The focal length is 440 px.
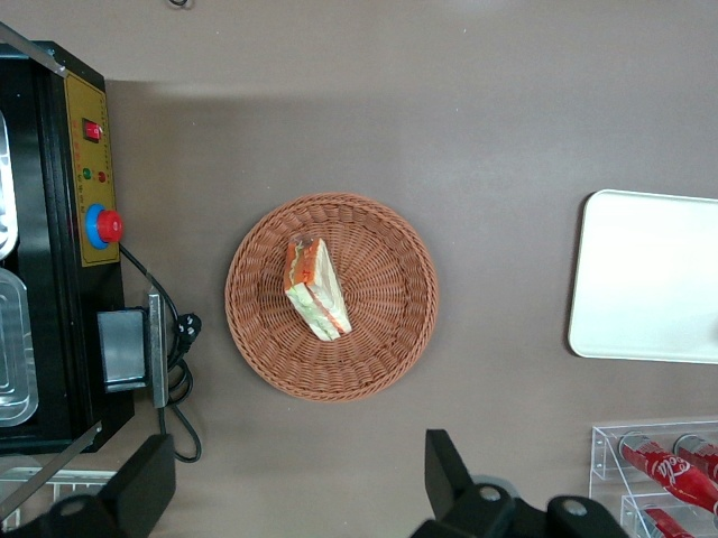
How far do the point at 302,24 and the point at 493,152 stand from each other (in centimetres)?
33.2

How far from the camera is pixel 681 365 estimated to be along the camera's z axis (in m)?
0.71

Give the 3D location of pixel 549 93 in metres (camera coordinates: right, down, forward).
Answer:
(0.282, -0.273, 0.651)

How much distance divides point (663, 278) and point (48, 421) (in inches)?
34.43

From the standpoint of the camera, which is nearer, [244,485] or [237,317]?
[237,317]

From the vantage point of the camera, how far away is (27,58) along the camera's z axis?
0.45 meters

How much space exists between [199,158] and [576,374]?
0.67 m

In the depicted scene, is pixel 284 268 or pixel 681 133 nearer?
pixel 284 268

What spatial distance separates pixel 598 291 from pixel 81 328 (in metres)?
0.73

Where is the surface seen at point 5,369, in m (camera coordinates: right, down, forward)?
(-0.396, 0.105, 0.481)

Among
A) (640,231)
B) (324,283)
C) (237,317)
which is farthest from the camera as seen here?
(640,231)

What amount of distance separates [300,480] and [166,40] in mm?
674

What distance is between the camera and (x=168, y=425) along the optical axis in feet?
2.12

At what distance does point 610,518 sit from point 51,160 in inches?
22.77

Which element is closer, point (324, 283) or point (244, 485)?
point (324, 283)

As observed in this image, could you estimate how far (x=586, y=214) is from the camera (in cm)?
66.9

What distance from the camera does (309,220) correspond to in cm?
61.3

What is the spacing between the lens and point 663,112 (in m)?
0.67

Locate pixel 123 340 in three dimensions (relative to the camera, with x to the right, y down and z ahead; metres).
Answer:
(-0.309, 0.085, 0.561)

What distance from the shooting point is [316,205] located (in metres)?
0.60

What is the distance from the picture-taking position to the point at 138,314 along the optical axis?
0.56m

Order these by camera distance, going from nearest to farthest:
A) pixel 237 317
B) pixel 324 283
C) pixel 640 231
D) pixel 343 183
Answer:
1. pixel 324 283
2. pixel 237 317
3. pixel 343 183
4. pixel 640 231

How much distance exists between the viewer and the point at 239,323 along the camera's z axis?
0.60m
